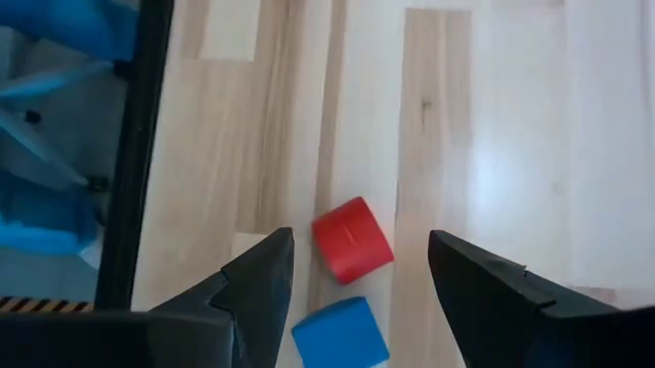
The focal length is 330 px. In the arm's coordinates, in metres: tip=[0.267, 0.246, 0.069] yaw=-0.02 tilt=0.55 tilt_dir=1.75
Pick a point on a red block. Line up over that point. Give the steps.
Red block: at (352, 238)
Going straight down, the gripper lands at: (366, 243)
Error right in the image ≈ -0.007 m
Error up in the image ≈ 0.002 m
Image right, in the arm's axes = (cos(yaw), sin(yaw)) = (cos(-0.02), sin(-0.02)) = (1.000, -0.020)
Image up, in the arm's axes = (-sin(yaw), cos(yaw)) = (0.020, 1.000)
Move = error right × image right + error up × image up = -0.007 × (1.000, -0.020) + 0.002 × (0.020, 1.000) = (-0.007, 0.002) m
Target = tip + move = (0.267, 0.246) + (-0.007, 0.002) = (0.260, 0.248) m
Distance to move = √((-0.007)² + 0.002²) = 0.007 m
Lined up before the move (within 0.02 m)? 0.007 < 0.02, so yes
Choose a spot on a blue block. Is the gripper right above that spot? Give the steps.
Blue block: at (340, 332)
Going straight down, the gripper lands at: (366, 243)
Error right in the image ≈ -0.013 m
Error up in the image ≈ -0.041 m
Image right, in the arm's axes = (cos(yaw), sin(yaw)) = (cos(-0.02), sin(-0.02)) = (1.000, -0.020)
Image up, in the arm's axes = (-sin(yaw), cos(yaw)) = (0.020, 1.000)
Move = error right × image right + error up × image up = -0.013 × (1.000, -0.020) + (-0.041) × (0.020, 1.000) = (-0.014, -0.041) m
Target = tip + move = (0.267, 0.246) + (-0.014, -0.041) = (0.253, 0.205) m
Distance to move = √((-0.014)² + (-0.041)²) = 0.043 m
Lined up (within 0.02 m)? 0.043 ≥ 0.02, so no
